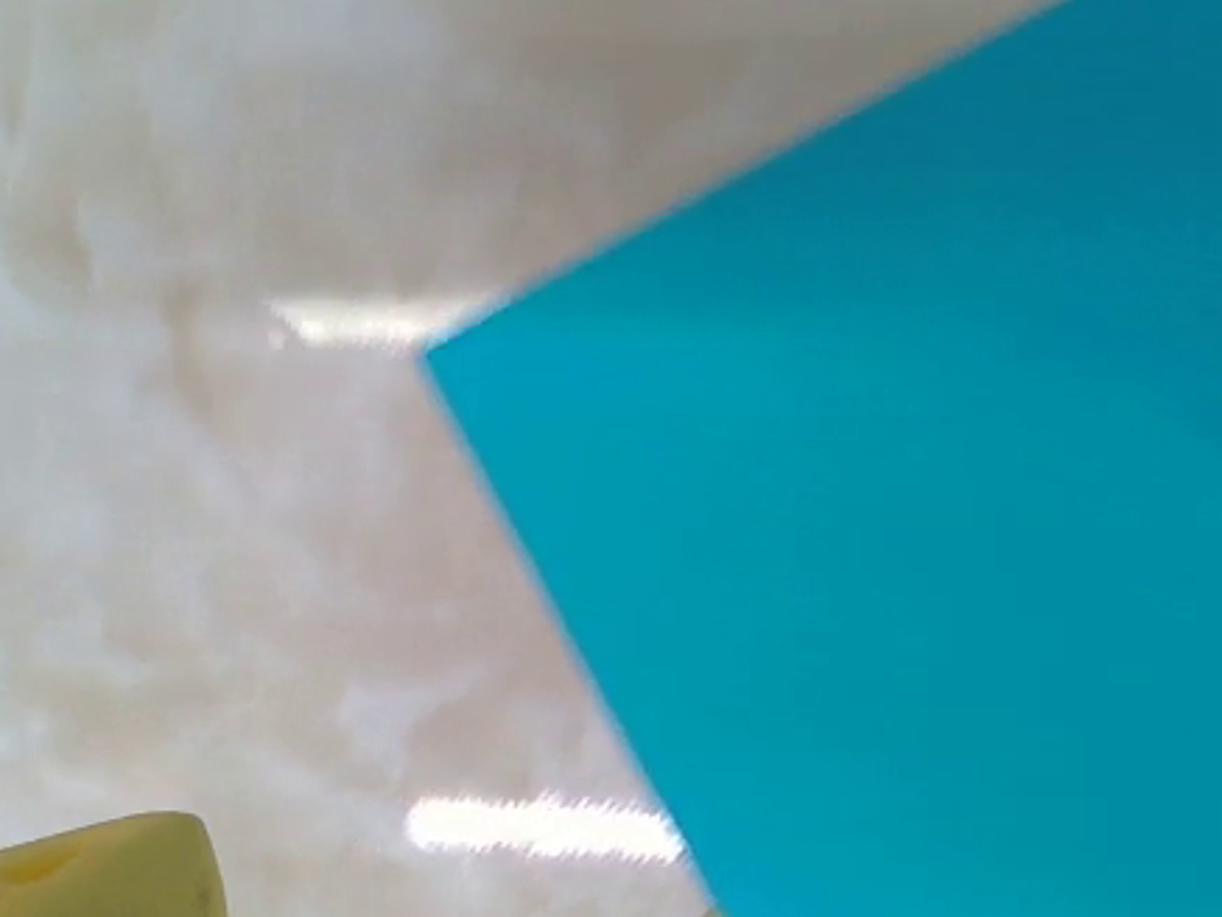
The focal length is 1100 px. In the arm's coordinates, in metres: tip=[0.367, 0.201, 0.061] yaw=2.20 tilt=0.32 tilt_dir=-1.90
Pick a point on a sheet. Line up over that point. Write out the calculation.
Sheet: pixel (1114, 524)
Where the gripper would land: (831, 638)
Error right in the image ≈ 0.036 m
Error up in the image ≈ 0.017 m
Image right, in the arm's axes = (cos(yaw), sin(yaw)) = (cos(2.20), sin(2.20)) = (-0.589, 0.808)
Image up, in the arm's axes = (-sin(yaw), cos(yaw)) = (-0.808, -0.589)
Move = error right * image right + error up * image up = 0.036 * (-0.589, 0.808) + 0.017 * (-0.808, -0.589) = (-0.035, 0.019) m
New position = tip + move = (0.367, 0.201) + (-0.035, 0.019) = (0.332, 0.220) m
Length of the move = sqrt((-0.035)^2 + 0.019^2) = 0.040 m
Lined up before the move (within 0.02 m)? 0.040 >= 0.02, so no
